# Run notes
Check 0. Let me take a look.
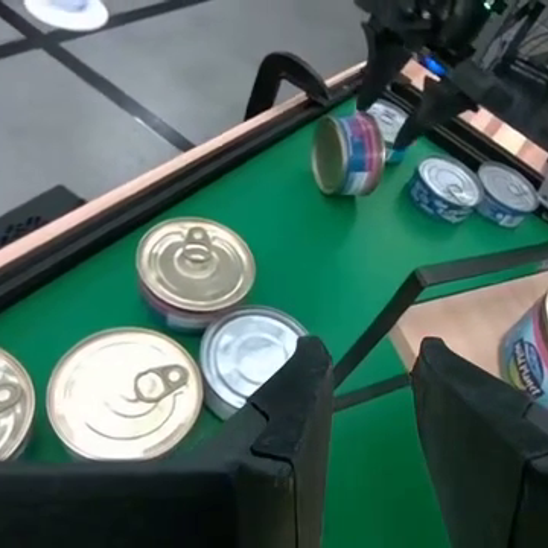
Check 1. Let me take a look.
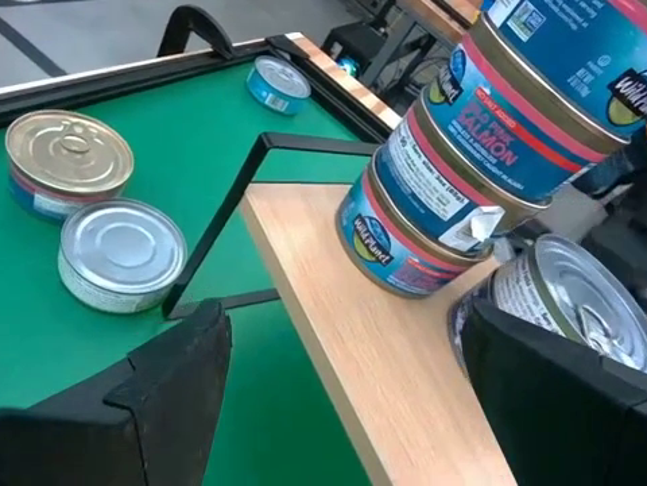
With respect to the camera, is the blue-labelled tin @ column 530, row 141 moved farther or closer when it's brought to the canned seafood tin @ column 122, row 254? farther
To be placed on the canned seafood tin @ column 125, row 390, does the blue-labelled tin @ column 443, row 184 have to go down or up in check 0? down
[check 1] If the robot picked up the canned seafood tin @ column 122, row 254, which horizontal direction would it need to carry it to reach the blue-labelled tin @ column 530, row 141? right
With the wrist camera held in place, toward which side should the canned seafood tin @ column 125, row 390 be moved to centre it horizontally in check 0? right
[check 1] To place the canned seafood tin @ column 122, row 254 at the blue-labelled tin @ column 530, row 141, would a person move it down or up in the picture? up
